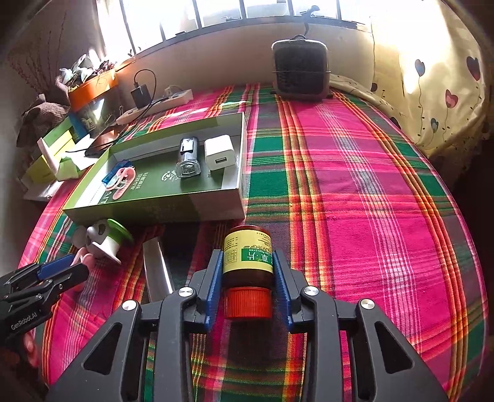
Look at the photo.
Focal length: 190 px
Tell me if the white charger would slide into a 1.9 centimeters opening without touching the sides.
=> No.
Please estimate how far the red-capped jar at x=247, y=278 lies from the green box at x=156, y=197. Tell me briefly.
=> It comes to 9.6 centimeters.
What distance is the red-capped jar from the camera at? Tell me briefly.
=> Its depth is about 9.6 centimeters.
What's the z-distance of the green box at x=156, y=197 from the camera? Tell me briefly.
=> Its depth is about 14.0 centimeters.
